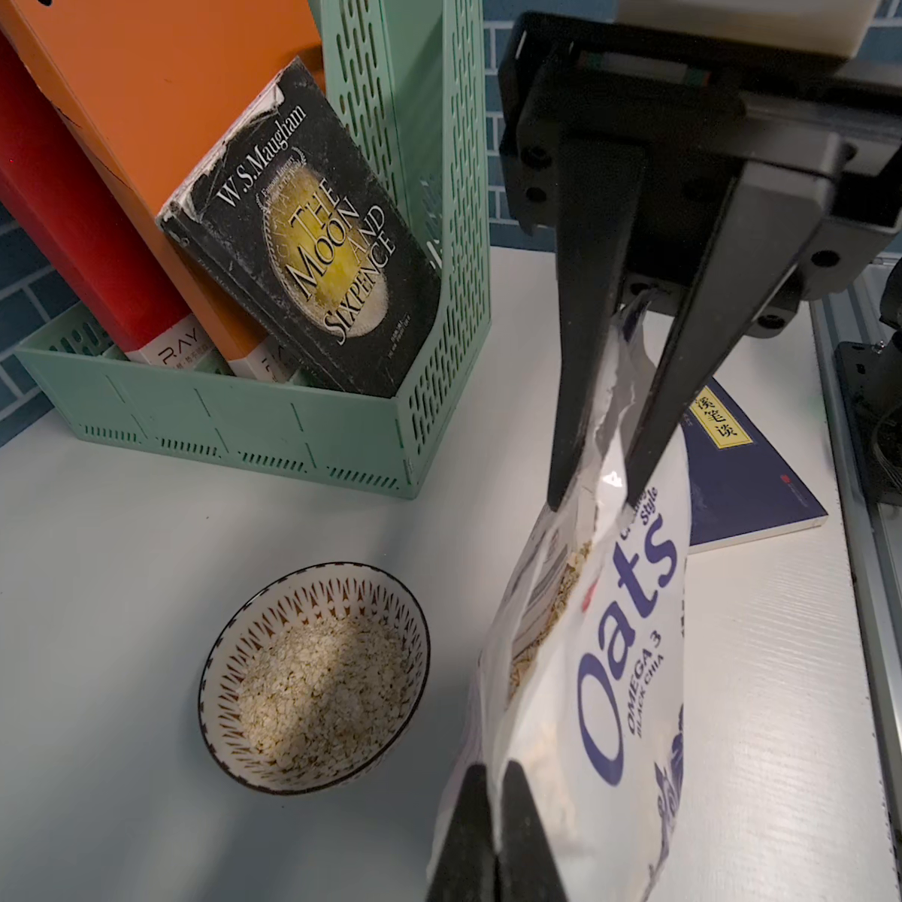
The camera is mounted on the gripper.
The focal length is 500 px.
Operator: Fingertips to the black book at [281, 214]: how far?
(1) 508 millimeters
(2) 328 millimeters
(3) 212 millimeters
(4) 137 millimeters
Robot: 2
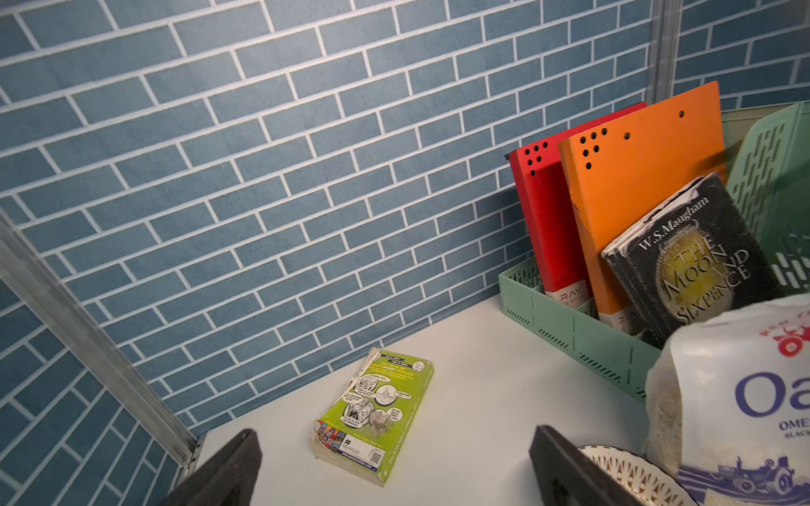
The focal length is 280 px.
Operator: Fingertips to the black book at [690, 267]: how far?
(1) 697 millimeters
(2) 413 millimeters
Robot: 2
